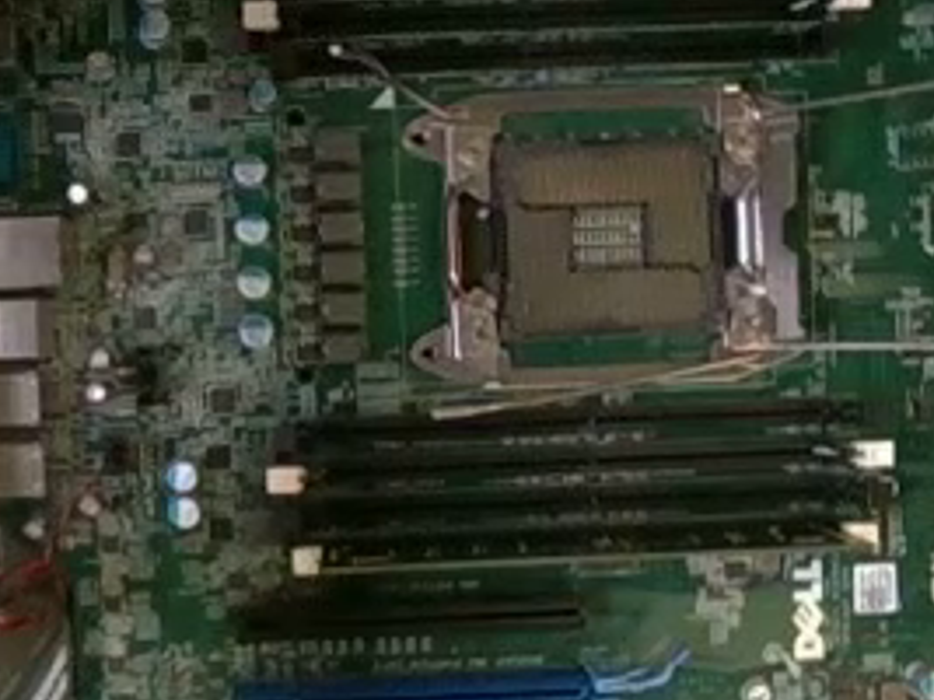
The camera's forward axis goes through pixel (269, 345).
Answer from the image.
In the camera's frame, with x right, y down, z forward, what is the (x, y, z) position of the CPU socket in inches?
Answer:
(3.4, -1.3, 13.9)
